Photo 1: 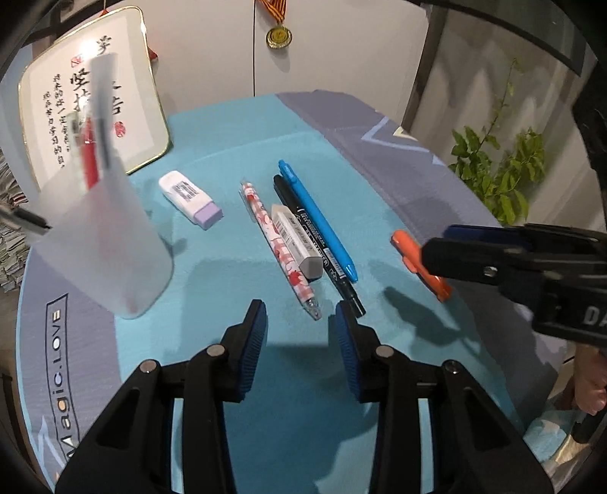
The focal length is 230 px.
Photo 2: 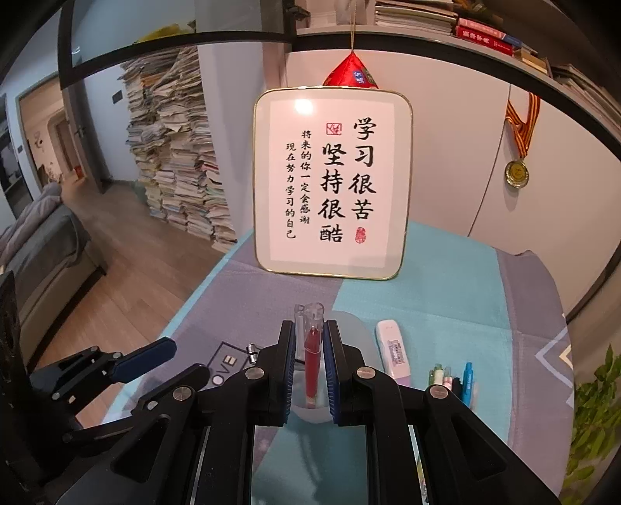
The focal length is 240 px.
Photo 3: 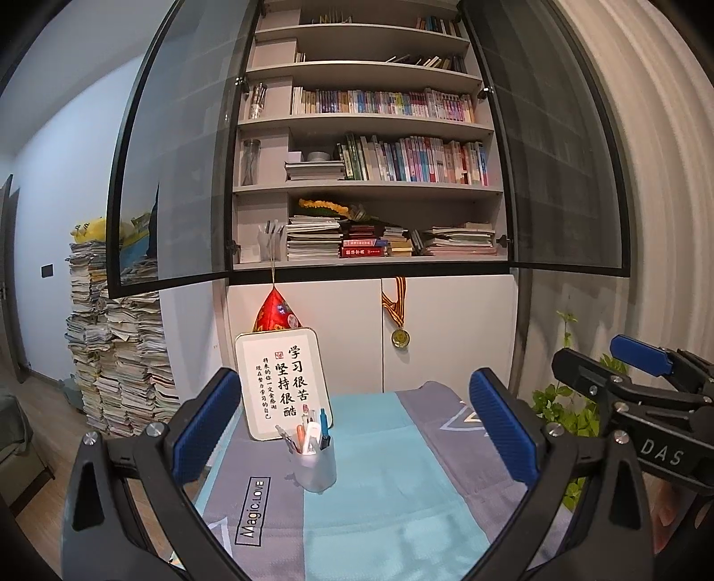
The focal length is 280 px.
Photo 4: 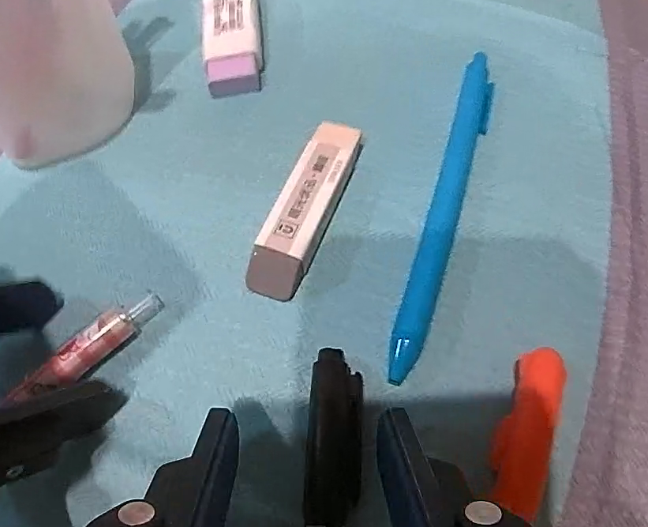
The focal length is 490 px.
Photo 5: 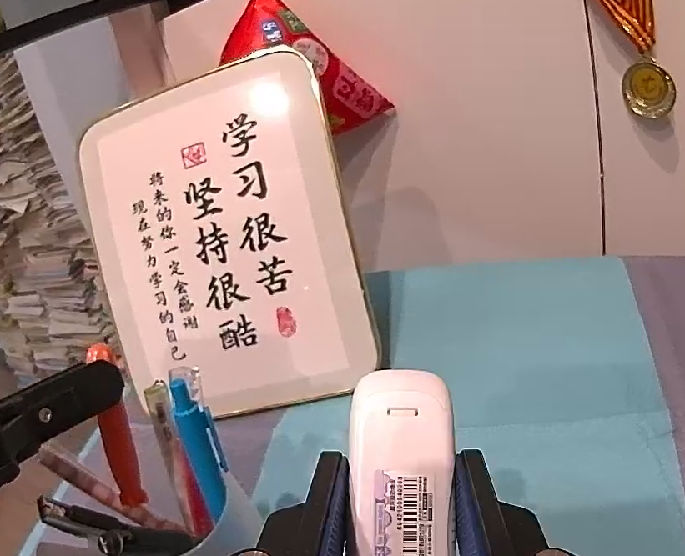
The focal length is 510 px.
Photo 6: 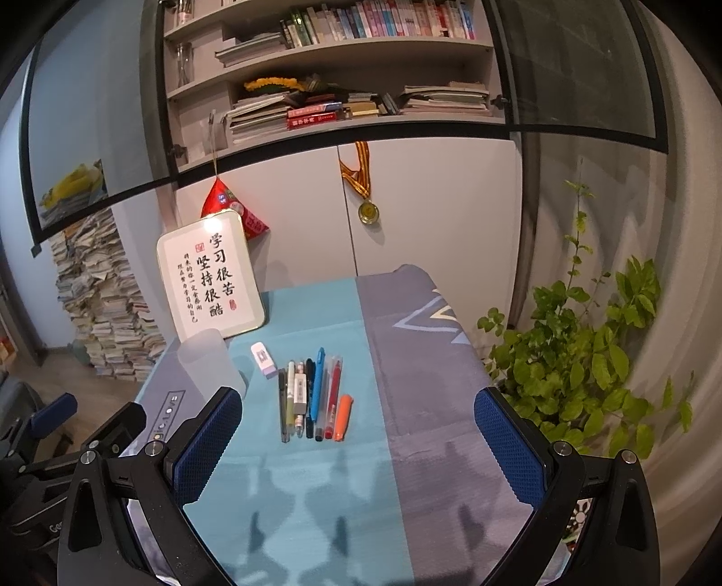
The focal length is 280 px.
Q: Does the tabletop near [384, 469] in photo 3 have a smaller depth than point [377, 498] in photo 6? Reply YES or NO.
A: NO.
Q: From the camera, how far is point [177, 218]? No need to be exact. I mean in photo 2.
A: Roughly 1235mm.
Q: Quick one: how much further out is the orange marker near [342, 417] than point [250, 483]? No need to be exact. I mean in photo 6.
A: Roughly 66mm.
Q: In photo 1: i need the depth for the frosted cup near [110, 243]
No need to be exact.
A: Roughly 87mm.
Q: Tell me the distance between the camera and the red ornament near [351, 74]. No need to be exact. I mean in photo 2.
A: Roughly 347mm.
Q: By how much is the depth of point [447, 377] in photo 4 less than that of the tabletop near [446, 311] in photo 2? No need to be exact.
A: 132mm.
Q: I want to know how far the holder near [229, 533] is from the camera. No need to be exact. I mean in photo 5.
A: Roughly 174mm.
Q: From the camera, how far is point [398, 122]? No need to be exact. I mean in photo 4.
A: Roughly 177mm.
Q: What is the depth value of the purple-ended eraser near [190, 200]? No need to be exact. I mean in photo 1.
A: Roughly 171mm.
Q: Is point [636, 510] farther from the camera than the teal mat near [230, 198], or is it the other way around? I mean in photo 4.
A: The teal mat near [230, 198].
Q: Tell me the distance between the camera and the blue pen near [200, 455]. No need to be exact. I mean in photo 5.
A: Roughly 176mm.
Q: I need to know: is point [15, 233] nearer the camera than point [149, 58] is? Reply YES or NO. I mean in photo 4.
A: YES.
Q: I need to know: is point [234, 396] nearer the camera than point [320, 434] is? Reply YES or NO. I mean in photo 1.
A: YES.
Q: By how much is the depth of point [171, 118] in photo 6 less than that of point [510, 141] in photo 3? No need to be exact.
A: 280mm.
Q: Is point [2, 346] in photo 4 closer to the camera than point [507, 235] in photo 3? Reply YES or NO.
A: YES.
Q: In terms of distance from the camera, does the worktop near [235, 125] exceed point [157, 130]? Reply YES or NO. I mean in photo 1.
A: YES.
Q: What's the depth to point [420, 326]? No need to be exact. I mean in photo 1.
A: Roughly 140mm.
